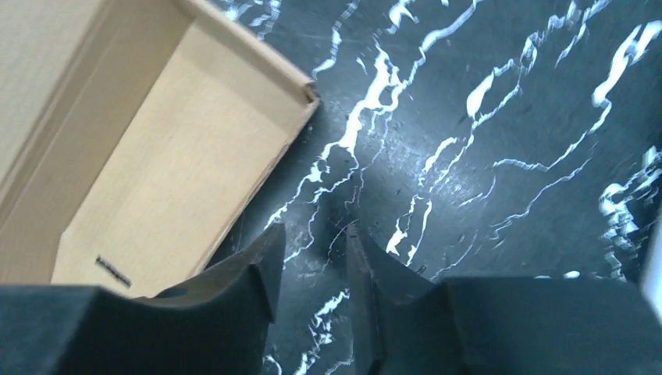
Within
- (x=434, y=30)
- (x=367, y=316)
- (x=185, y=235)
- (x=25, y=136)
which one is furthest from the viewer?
(x=185, y=235)

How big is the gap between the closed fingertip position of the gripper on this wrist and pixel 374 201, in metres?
0.072

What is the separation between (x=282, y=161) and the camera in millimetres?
215

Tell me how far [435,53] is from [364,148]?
70mm

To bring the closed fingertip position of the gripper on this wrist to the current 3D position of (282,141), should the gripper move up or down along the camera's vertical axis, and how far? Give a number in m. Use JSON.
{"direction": "up", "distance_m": 0.049}

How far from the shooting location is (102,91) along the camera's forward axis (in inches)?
7.42

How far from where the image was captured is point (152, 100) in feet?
0.716

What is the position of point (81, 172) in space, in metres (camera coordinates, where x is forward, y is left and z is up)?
(0.211, 0.157, 0.012)

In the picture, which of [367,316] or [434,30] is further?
[434,30]

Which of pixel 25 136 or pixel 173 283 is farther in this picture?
pixel 173 283

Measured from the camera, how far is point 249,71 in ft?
0.694

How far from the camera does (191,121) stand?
21.7 cm

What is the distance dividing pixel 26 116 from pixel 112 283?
120mm

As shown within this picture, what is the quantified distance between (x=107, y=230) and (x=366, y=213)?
0.175 meters

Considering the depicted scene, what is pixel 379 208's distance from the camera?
0.212 meters

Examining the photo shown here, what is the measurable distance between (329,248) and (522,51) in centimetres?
16.6

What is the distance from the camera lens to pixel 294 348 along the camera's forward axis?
0.733 feet

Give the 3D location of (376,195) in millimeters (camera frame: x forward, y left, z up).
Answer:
(212, -28, -3)

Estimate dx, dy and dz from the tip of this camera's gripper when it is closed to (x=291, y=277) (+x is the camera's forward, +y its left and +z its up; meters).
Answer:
(0.071, 0.018, -0.039)

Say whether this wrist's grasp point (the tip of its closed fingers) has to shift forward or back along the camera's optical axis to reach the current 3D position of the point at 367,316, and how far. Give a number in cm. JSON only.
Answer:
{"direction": "back", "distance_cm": 5.6}

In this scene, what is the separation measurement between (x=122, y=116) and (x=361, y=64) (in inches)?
6.02

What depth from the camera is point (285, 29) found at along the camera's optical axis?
8.19 inches

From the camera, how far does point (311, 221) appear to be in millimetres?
216

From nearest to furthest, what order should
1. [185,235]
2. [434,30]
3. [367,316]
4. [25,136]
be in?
1. [367,316]
2. [25,136]
3. [434,30]
4. [185,235]

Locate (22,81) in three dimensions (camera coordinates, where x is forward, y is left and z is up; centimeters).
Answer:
(16.1, 14.9, 5.3)

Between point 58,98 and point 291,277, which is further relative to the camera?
point 291,277
